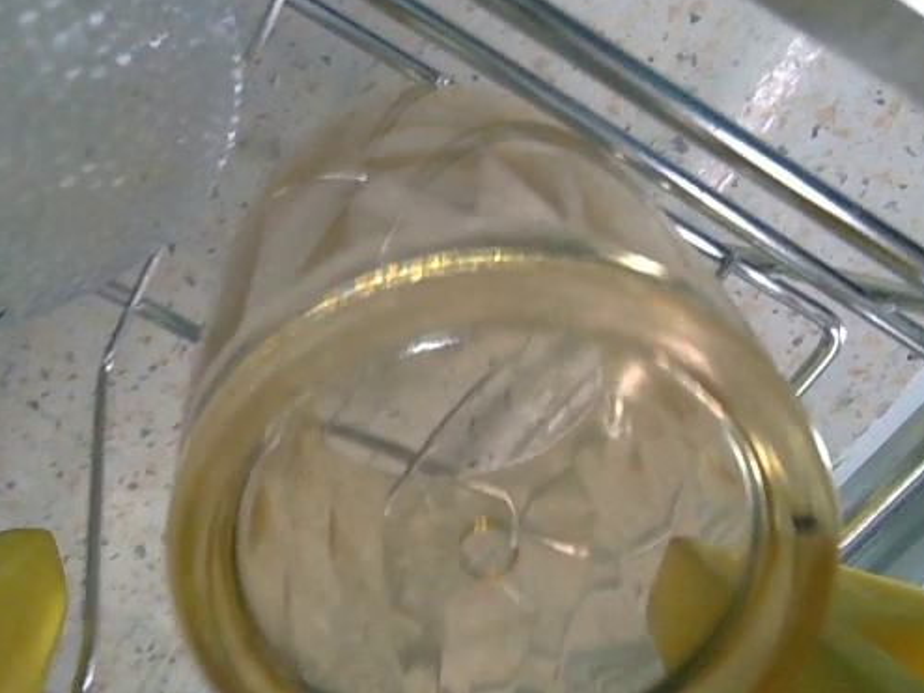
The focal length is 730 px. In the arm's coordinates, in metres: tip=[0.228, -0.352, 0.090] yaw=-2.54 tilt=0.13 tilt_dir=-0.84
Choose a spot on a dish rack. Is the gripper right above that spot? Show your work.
Dish rack: pixel (357, 6)
Going straight down, the gripper lands at: (364, 572)
Error right in the picture ≈ -0.003 m
Error up in the picture ≈ 0.071 m
Picture right, in the arm's axes = (cos(yaw), sin(yaw)) = (cos(-2.54), sin(-2.54)) = (-0.824, -0.566)
Picture up, in the arm's axes = (-sin(yaw), cos(yaw)) = (0.566, -0.824)
Move = error right · picture right + error up · picture up = -0.003 · (-0.824, -0.566) + 0.071 · (0.566, -0.824) = (0.043, -0.057) m
New position = tip + move = (0.228, -0.352) + (0.043, -0.057) = (0.271, -0.409) m
Distance to move = √(0.043² + (-0.057)²) = 0.071 m
Lined up (within 0.02 m)? 0.071 ≥ 0.02, so no
